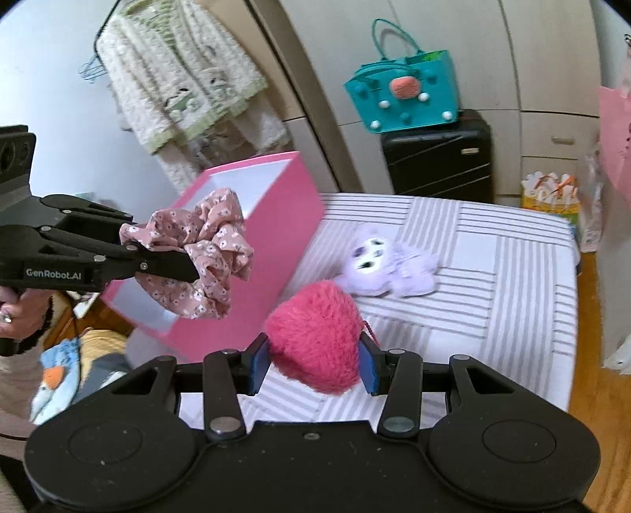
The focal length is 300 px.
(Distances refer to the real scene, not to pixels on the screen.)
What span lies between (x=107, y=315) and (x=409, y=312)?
1183 mm

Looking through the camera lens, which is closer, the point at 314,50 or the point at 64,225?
the point at 64,225

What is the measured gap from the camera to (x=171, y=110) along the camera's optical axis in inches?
31.85

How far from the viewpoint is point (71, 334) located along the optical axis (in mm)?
919

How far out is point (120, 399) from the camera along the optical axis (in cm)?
6.2

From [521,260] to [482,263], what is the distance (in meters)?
0.047

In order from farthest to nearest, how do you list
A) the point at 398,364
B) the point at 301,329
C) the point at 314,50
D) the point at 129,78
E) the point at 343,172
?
the point at 343,172
the point at 314,50
the point at 129,78
the point at 301,329
the point at 398,364

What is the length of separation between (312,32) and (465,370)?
105.5 centimetres

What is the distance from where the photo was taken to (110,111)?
3.523 ft

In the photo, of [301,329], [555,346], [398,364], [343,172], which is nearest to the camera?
[398,364]

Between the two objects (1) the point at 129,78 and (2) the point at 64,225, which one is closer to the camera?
(2) the point at 64,225

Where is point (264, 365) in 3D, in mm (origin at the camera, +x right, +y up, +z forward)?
(-21, -42, 129)

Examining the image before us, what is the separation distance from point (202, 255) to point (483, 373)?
15.3 centimetres

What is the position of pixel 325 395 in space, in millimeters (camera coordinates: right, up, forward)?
(13, -112, 252)

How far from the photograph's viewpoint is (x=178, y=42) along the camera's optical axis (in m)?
0.733

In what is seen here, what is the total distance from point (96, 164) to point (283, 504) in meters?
1.612

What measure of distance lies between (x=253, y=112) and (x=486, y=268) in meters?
1.159

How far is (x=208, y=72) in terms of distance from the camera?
2.805 feet

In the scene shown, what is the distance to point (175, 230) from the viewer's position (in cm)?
17.1

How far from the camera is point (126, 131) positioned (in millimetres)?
1187

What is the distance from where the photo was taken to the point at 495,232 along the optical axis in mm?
289

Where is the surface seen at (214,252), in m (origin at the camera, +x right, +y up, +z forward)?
(-0.057, 0.012, 0.169)
